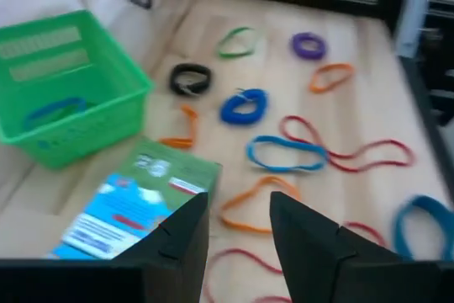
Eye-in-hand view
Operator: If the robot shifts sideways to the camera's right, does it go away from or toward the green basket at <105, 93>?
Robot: away from
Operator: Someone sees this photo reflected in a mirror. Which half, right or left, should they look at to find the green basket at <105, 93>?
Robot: right
